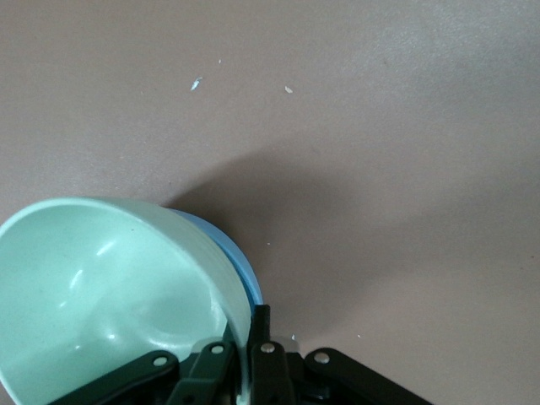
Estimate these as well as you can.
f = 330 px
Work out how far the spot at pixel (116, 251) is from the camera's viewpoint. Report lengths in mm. 176 millimeters
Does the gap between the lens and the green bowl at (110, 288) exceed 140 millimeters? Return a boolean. true
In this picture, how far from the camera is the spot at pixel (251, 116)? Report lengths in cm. 19.8 centimeters
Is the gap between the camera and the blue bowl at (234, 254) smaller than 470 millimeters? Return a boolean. true
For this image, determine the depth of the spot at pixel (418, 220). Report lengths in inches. 7.7 inches
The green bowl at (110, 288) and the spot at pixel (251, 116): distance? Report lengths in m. 0.128 meters
